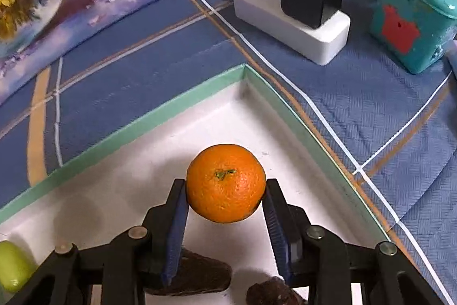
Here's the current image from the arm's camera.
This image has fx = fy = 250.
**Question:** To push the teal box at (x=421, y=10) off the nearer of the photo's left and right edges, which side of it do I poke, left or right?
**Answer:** Left.

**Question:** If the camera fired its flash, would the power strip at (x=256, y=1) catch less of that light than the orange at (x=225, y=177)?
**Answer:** Yes.

